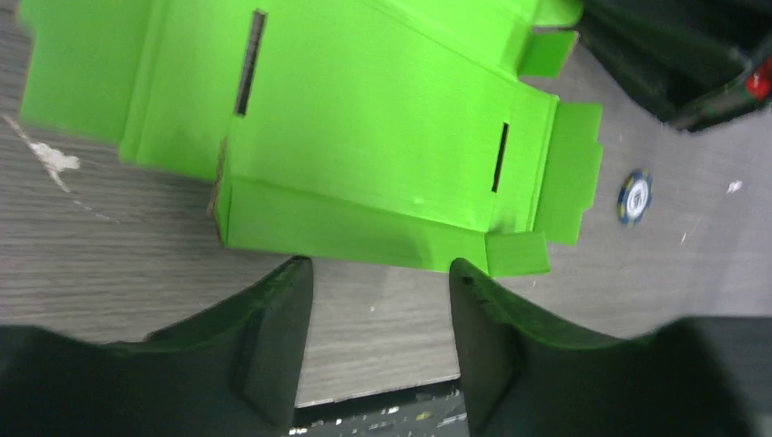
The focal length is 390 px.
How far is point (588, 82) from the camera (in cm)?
22.3
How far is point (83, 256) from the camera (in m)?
0.122
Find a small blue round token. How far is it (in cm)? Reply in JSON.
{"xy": [634, 204], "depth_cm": 27.8}
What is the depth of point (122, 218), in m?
0.124
